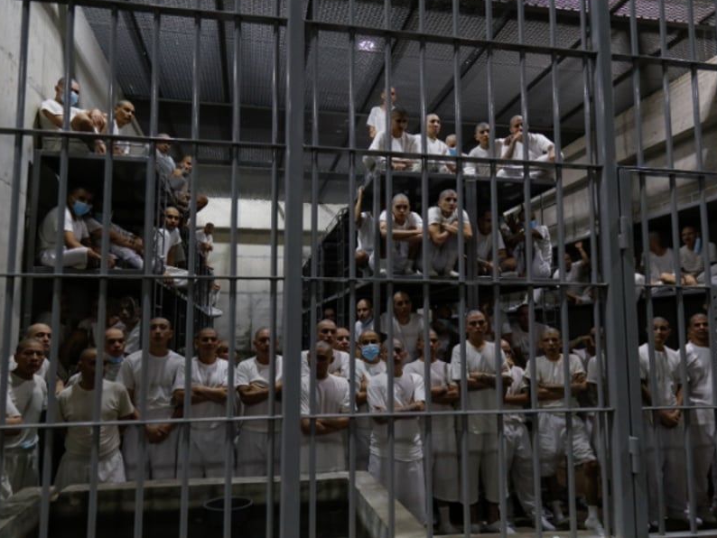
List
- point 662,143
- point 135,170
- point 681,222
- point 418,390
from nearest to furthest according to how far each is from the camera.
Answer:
point 418,390
point 135,170
point 681,222
point 662,143

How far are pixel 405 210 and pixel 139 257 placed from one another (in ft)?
9.07

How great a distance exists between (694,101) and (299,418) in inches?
109

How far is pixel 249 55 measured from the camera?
8.41 meters

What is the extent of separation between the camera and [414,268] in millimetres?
6168

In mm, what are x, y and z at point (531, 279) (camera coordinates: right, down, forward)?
(893, 54, 2904)

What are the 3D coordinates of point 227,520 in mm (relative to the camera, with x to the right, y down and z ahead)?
(-579, 1108, 2468)

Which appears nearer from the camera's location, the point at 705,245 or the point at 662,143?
the point at 705,245

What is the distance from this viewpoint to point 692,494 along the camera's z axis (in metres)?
2.87

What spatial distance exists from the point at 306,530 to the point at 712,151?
700 cm

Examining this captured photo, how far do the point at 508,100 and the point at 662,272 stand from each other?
4372mm

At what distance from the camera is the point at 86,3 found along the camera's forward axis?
264 cm

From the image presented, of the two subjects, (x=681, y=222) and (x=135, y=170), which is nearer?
(x=135, y=170)

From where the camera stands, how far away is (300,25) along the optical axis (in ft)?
9.12

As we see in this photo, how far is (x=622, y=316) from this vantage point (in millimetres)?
2984

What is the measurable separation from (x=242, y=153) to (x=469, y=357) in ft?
29.0

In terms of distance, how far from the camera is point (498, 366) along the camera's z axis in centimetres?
279

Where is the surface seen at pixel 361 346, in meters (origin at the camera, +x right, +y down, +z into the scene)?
(0.03, 0.69, 5.01)

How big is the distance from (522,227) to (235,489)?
5.05 m

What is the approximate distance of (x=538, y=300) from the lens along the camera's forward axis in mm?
8301

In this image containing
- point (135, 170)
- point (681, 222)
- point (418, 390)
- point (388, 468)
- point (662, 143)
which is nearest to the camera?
point (388, 468)

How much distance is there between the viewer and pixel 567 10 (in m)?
7.32

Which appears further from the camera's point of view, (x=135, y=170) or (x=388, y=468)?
(x=135, y=170)
